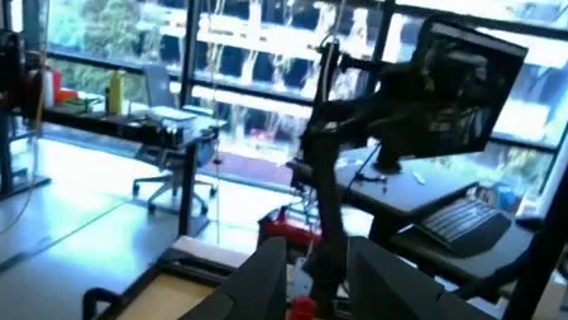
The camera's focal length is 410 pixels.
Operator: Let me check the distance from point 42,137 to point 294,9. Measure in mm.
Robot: 2723 millimeters.
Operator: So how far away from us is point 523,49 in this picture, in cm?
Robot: 130.2 centimeters.
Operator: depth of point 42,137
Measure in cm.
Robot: 398.4 centimeters.
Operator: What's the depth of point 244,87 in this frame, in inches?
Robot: 142.4 inches.
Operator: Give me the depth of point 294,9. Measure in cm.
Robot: 338.6 centimeters.
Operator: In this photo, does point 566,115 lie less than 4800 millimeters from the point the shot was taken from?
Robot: Yep.
